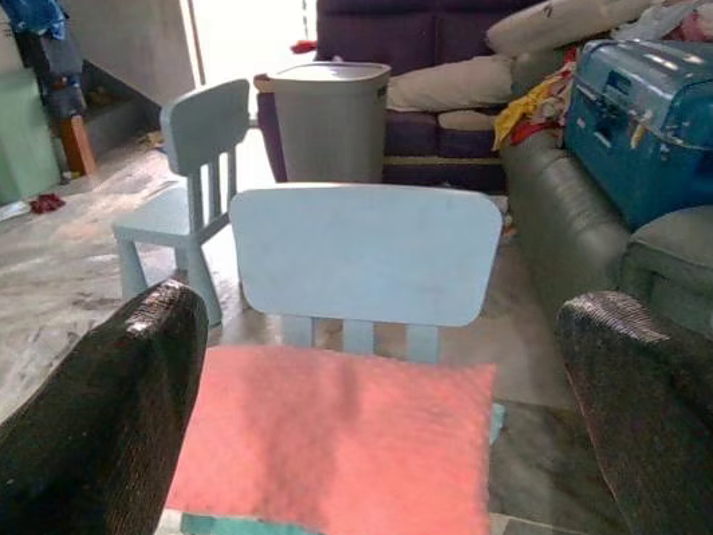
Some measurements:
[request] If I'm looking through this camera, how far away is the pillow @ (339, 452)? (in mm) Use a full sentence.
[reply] Seen from the camera, the pillow @ (339, 452) lies at a depth of 602 mm.
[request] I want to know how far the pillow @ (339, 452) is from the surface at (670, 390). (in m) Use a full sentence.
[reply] In the real scene, the pillow @ (339, 452) and the surface at (670, 390) are separated by 0.568 m, point to point.
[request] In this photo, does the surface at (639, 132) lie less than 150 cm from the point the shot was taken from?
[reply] Yes.
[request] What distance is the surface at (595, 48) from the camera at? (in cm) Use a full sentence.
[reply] The z-distance from the camera to the surface at (595, 48) is 127.9 cm.
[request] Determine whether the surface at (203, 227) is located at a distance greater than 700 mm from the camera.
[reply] Yes.
